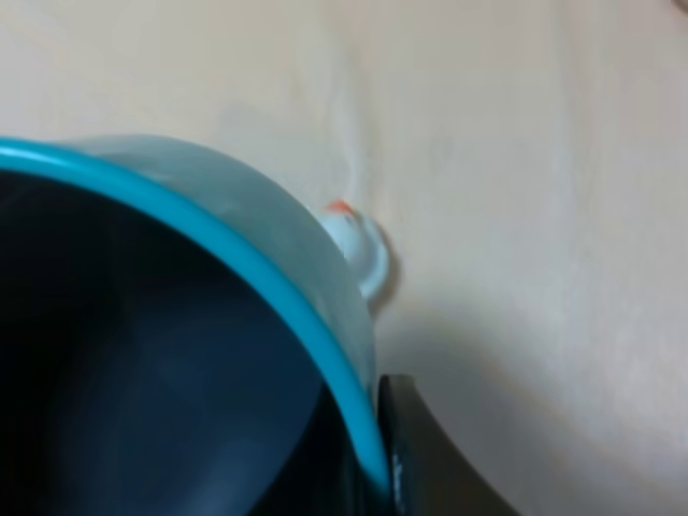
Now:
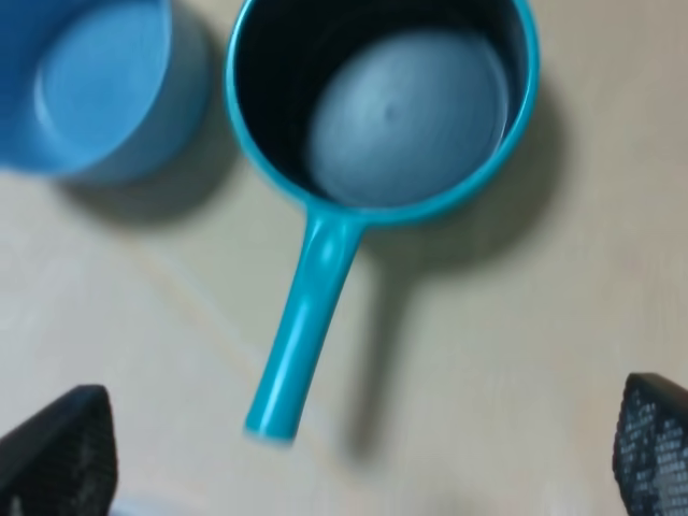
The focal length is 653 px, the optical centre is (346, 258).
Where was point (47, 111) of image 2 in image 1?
out of view
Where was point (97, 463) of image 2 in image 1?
on the gripper
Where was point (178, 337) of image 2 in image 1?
out of view
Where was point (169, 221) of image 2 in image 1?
out of view
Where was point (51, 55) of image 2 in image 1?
out of view
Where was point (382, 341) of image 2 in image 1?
out of view
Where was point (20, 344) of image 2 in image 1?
out of view
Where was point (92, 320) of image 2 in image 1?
out of view
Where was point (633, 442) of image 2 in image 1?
on the gripper
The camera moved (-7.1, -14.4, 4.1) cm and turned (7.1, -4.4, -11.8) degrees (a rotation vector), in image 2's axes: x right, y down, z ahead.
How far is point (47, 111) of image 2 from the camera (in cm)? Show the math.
Same point in image 1: out of view, so can't triangulate
Estimated depth ~ 31.4 cm
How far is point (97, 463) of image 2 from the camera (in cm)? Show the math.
Same point in image 1: it moves with the camera, so can't triangulate
Estimated depth ~ 11.9 cm
